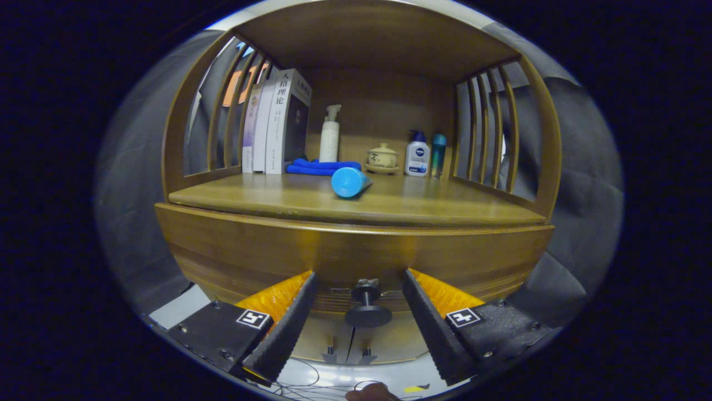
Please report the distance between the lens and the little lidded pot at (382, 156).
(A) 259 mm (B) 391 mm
B
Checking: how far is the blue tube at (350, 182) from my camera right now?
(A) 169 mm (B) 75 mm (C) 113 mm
A
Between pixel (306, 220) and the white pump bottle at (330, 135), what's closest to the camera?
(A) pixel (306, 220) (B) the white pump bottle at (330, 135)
A
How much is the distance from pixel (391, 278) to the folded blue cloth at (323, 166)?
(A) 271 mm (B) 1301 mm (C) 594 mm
A
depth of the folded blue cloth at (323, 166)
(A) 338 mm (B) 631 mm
A
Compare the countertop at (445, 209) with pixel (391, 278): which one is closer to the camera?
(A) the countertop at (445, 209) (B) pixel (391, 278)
B
